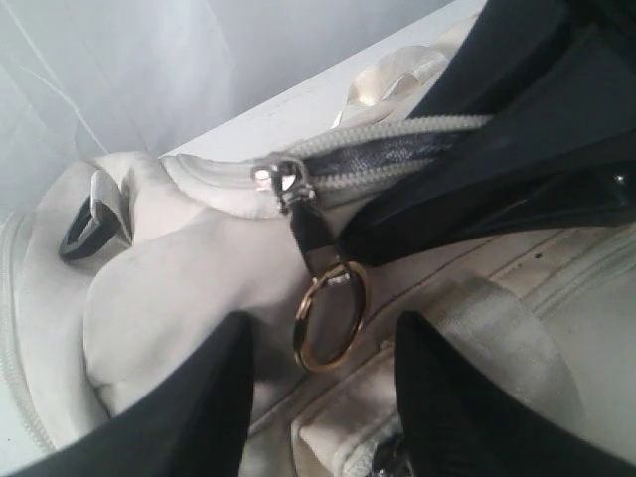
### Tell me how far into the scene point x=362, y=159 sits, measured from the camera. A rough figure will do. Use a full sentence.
The camera is separated from point x=362, y=159 by 12 centimeters.

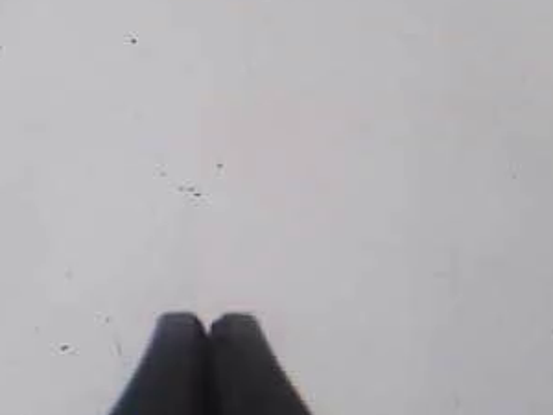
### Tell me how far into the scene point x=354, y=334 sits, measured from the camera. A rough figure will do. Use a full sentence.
The camera is separated from point x=354, y=334 by 26 centimeters.

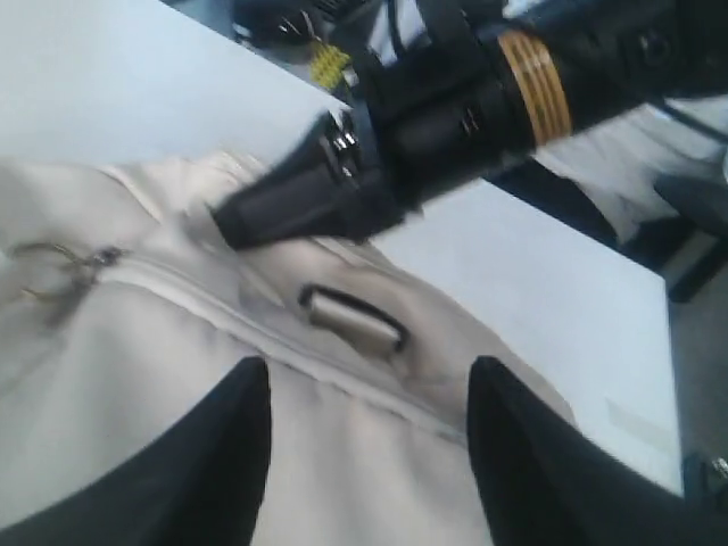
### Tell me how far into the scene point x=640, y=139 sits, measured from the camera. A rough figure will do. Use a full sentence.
The camera is separated from point x=640, y=139 by 80 centimeters.

